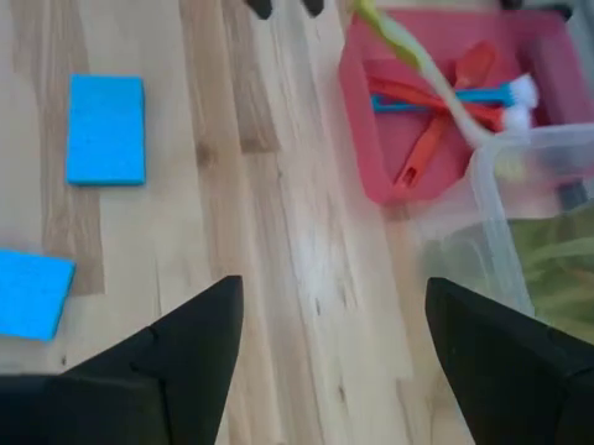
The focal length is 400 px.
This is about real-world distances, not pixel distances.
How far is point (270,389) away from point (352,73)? 0.315 metres.
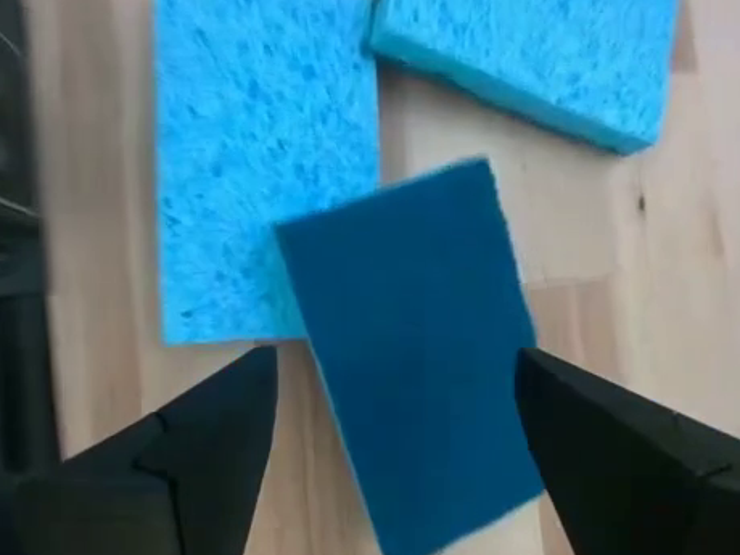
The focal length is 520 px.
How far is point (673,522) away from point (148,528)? 0.060 metres.
